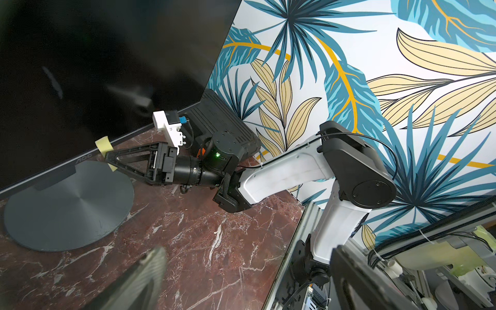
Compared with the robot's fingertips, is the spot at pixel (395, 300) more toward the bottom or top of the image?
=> The spot at pixel (395, 300) is nearer the bottom of the image than the robot's fingertips.
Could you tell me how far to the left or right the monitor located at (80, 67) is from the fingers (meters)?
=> Approximately 0.183 m to the left.
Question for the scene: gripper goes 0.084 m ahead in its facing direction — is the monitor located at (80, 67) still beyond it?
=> Yes
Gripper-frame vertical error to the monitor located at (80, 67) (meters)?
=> It's 0.082 m up.
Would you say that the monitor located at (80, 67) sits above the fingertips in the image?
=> Yes.
